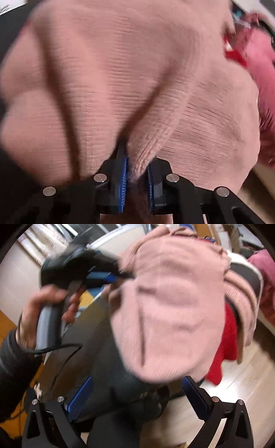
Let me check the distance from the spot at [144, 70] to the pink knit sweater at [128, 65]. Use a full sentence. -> Between the spot at [144, 70] and the pink knit sweater at [128, 65], the distance is 12 mm.
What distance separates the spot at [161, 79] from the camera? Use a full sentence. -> The estimated depth of the spot at [161, 79] from the camera is 111 mm.
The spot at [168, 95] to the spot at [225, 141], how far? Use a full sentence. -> The vector from the spot at [168, 95] to the spot at [225, 141] has a length of 65 mm.
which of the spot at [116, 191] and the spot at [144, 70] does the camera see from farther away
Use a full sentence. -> Depth comparison of the spot at [116, 191] and the spot at [144, 70]: the farther is the spot at [144, 70].
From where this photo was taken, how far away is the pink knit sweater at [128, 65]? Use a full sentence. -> The z-distance from the camera to the pink knit sweater at [128, 65] is 113 mm.
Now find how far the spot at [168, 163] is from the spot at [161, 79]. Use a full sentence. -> A string stretched from the spot at [161, 79] to the spot at [168, 163] would measure 56 mm.
